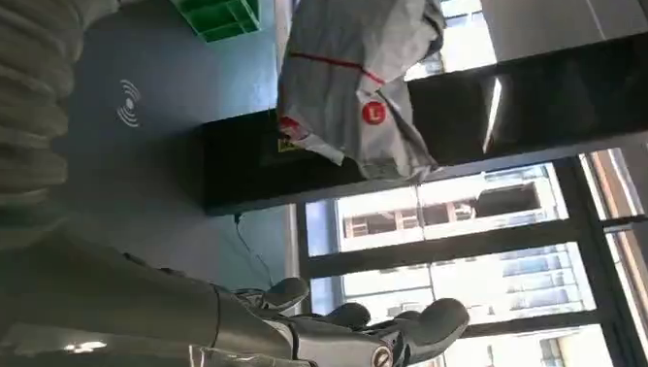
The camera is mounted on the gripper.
The spot at column 565, row 72 lies at roughly 54.0 centimeters from the camera.
Relative to the camera, the spot at column 131, row 220 sits at a depth of 46.5 centimeters.
Along the camera's viewing axis, the spot at column 605, row 252 is 235.4 centimeters out.
The distance between the camera and the spot at column 416, row 255 comes out to 296.2 centimeters.
Comparing the spot at column 589, row 236 and the spot at column 294, row 162, the smaller distance from the camera belongs to the spot at column 294, row 162.
The distance between the lens and the spot at column 573, row 135 is 50.8 centimeters.
